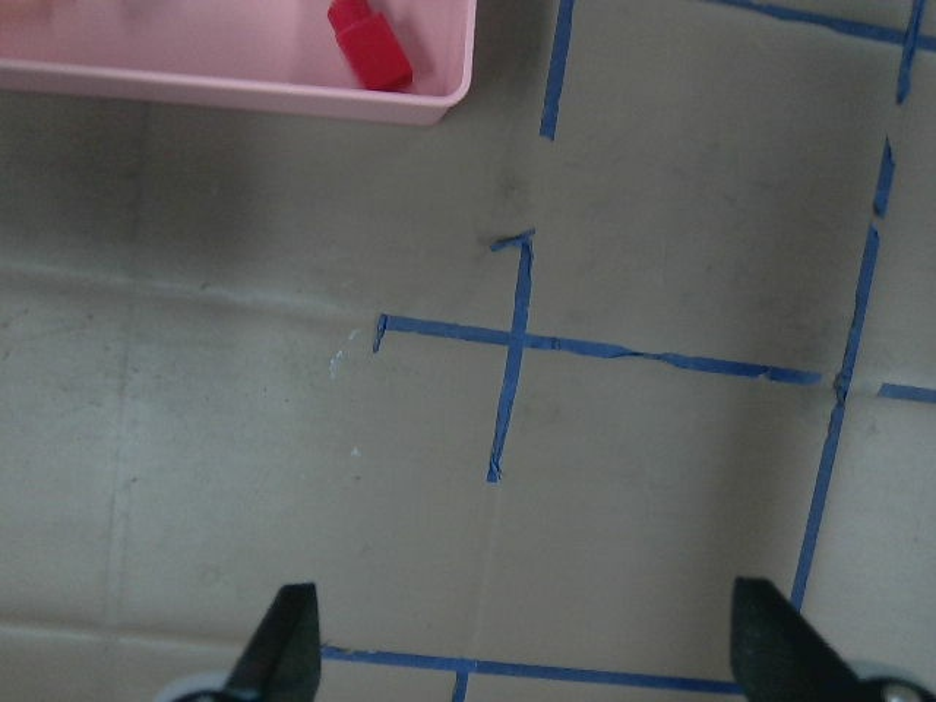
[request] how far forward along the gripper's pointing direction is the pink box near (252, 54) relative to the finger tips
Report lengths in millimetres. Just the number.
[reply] 287
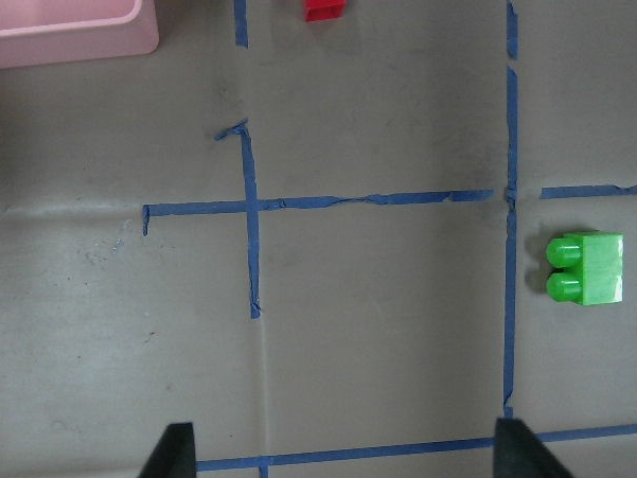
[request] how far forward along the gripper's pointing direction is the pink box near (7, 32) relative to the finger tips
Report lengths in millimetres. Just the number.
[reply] 164
